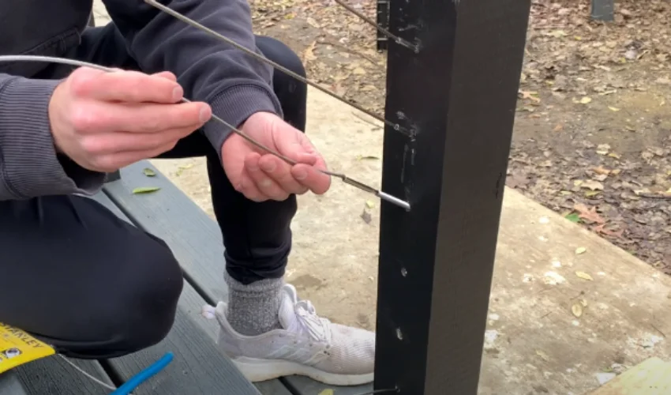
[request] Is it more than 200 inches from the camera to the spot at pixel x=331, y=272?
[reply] No
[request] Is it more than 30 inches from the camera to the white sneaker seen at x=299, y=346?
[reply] Yes
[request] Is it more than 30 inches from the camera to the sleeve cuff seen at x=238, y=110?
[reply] Yes
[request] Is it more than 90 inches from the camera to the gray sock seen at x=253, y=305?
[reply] No
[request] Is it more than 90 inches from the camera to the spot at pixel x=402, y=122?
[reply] No
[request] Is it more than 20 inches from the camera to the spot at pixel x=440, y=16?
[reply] Yes
